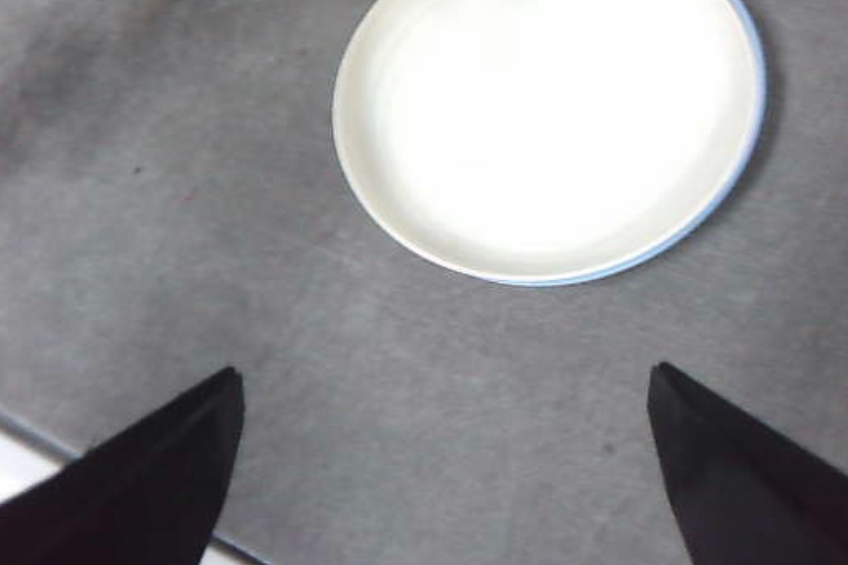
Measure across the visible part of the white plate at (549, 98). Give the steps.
Physical span ≈ 21.7 cm
Edge pixels: (333, 103), (762, 103)
Apparent span = 762 - 333 = 429 px
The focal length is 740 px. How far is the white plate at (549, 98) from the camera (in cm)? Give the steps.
Depth = focal length × physical span / apparent span = 740 × 21.7 / 429 = 37.4 cm
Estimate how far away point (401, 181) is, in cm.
39.1
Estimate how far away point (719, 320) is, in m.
0.334
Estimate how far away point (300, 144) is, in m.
0.427
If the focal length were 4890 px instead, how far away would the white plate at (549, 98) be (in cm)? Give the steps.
Depth = focal length × physical span / apparent span = 4890 × 21.7 / 429 = 247.3 cm
